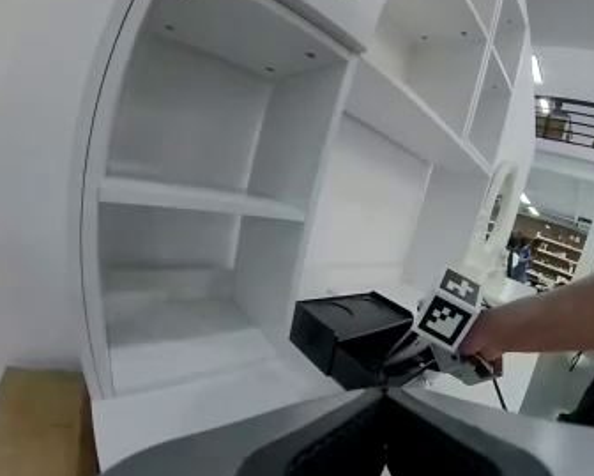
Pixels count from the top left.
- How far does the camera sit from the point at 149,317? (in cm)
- 47.3 cm
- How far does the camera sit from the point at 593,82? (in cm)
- 218.6 cm
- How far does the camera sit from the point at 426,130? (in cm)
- 55.0 cm
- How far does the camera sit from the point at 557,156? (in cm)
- 268.3 cm
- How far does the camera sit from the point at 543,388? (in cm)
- 140.8 cm
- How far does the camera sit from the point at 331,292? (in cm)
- 77.2 cm
